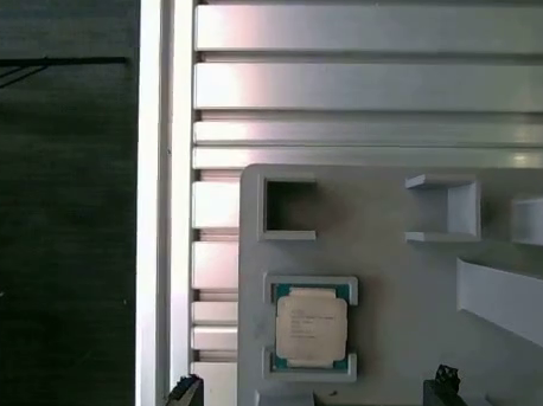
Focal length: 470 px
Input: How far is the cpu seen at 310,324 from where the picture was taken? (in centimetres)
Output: 28.6 centimetres
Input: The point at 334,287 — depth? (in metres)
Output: 0.290 metres
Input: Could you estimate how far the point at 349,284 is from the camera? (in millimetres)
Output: 289 millimetres
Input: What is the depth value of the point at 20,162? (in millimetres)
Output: 1175 millimetres
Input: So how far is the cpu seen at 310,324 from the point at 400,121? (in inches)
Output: 5.7 inches
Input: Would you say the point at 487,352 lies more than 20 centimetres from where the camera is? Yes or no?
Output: yes
